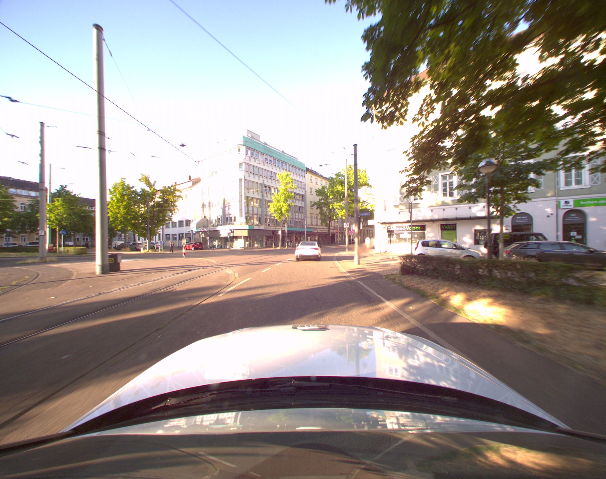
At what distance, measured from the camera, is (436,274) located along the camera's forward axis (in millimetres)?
7950

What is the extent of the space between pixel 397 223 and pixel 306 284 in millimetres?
19660

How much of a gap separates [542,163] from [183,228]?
55.1m

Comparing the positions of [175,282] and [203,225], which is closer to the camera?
[175,282]

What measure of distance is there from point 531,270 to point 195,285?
9.57 m

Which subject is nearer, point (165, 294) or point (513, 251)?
point (165, 294)

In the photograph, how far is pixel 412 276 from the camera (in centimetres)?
849

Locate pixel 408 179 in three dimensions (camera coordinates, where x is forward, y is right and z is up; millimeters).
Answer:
(6673, 2989, 1704)

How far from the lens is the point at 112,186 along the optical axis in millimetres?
31260

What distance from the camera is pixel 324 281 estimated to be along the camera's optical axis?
8211 millimetres

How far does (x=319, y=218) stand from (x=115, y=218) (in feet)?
124

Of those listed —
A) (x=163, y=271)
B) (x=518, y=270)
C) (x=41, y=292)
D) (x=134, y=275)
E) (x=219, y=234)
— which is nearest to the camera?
(x=518, y=270)

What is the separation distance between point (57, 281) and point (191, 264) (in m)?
5.97

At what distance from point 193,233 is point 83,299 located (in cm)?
4011

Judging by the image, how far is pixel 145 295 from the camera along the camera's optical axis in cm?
635

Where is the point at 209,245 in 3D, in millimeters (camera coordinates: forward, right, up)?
(40019, -17182, -1264)

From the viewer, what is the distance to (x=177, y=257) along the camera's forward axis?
22.7 meters

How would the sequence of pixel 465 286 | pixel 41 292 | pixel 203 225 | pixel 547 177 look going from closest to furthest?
1. pixel 465 286
2. pixel 41 292
3. pixel 547 177
4. pixel 203 225

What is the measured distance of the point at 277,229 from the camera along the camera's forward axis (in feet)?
142

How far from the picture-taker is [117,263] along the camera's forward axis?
37.2ft

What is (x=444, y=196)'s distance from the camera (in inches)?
880

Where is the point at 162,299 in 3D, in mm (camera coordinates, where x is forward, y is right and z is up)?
(5946, -3799, -1594)

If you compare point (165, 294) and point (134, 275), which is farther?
point (134, 275)
